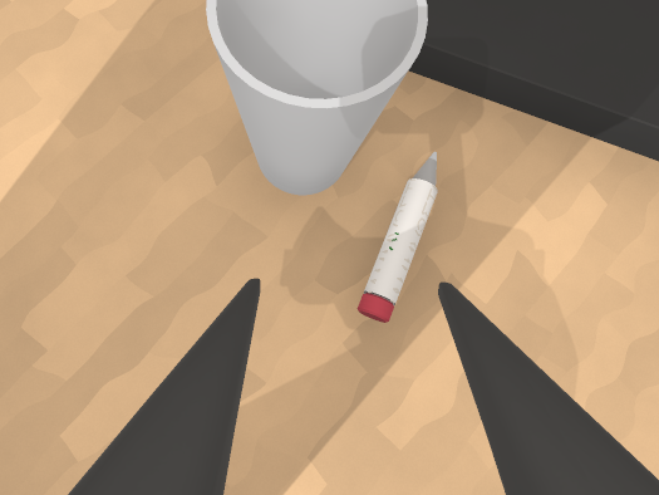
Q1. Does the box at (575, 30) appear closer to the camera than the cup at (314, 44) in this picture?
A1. No

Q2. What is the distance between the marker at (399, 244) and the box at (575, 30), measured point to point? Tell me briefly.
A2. The estimated distance from the box at (575, 30) to the marker at (399, 244) is 146 mm.

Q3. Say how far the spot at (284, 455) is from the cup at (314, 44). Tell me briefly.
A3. The 3D distance between the spot at (284, 455) and the cup at (314, 44) comes to 182 mm.

